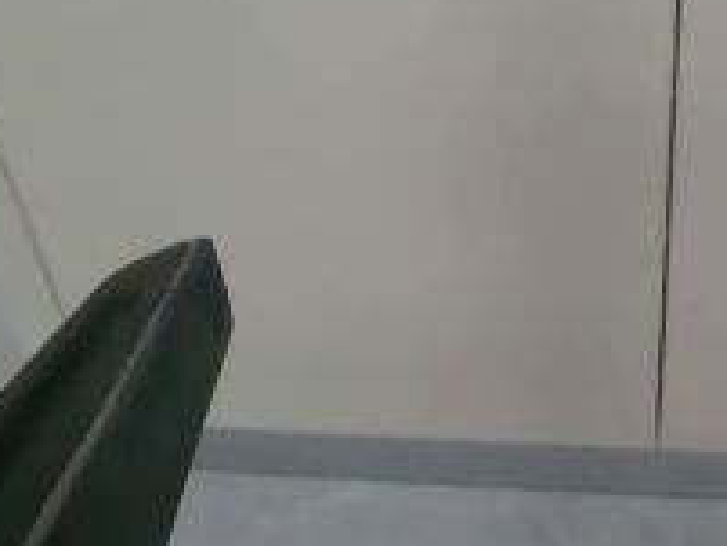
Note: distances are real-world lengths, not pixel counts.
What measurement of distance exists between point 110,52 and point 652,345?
36.3cm

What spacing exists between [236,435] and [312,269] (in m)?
0.238

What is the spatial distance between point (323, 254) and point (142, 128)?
0.127m

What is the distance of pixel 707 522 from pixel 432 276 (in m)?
0.313

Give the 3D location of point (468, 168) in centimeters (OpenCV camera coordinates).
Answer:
(6.1, -5.8, 66.9)

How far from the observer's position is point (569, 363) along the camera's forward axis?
0.745 meters

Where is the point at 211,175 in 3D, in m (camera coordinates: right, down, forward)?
(-0.086, -0.055, 0.710)

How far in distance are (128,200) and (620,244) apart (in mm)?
296

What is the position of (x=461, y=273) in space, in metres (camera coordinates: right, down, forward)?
(0.061, 0.002, 0.717)

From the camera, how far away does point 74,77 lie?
68.8 centimetres

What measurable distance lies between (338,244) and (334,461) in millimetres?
265

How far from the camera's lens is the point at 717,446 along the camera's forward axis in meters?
0.767

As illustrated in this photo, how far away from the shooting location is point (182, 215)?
736 mm

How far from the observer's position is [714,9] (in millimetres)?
574

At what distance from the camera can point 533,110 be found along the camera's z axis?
0.636 m

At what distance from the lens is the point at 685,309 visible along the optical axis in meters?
0.698

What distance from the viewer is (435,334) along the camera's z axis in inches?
29.64

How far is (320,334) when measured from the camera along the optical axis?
77.3 cm
